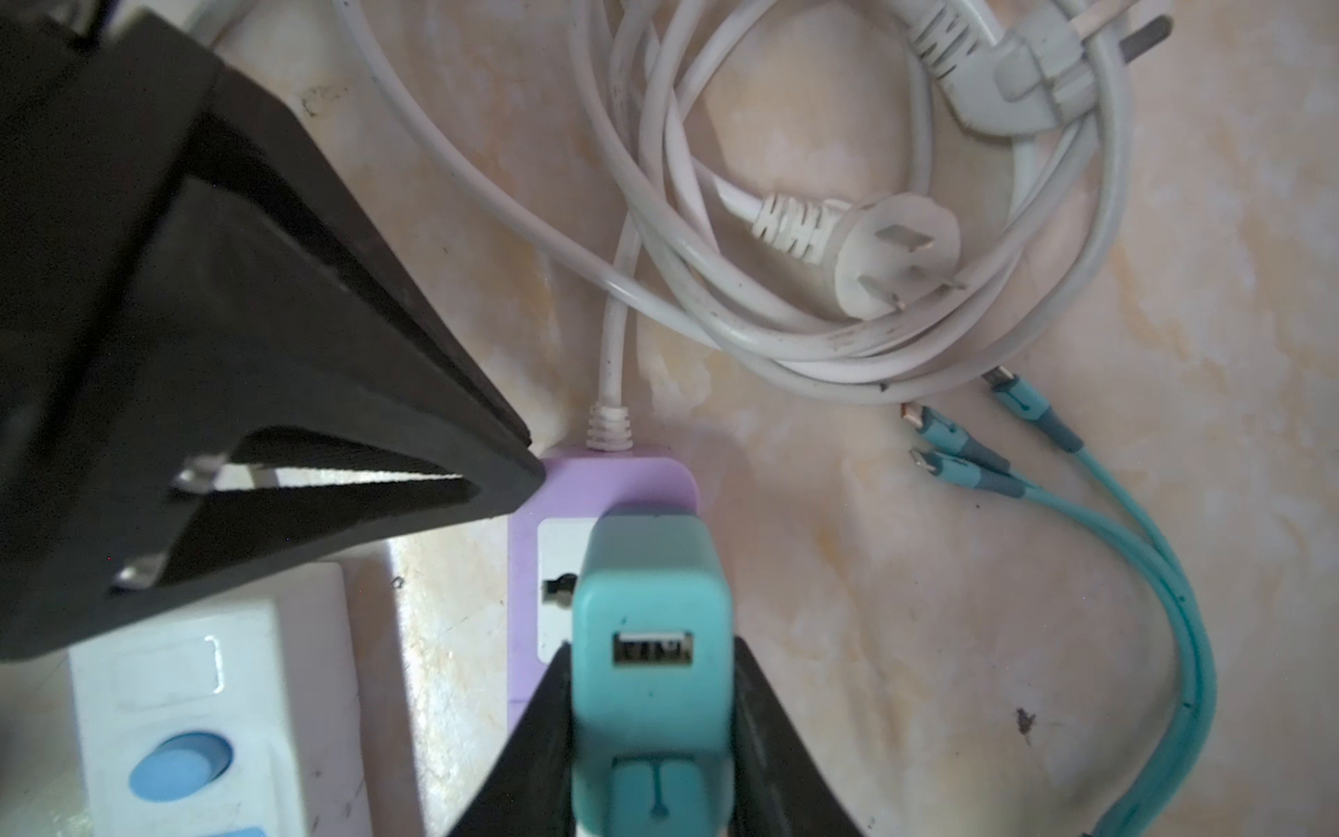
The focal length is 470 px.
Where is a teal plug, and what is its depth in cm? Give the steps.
Position in the image: (653, 608)
Edge pixels: (572, 674), (733, 674)
Size in pixels = 733 − 572 = 161 px
True size ≈ 2.5 cm
Distance from the camera = focal length × true size / size in pixels = 470 × 2.5 / 161 = 7.3 cm
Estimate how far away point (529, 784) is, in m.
0.061
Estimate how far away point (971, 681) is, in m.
0.154
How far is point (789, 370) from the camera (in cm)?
13.7
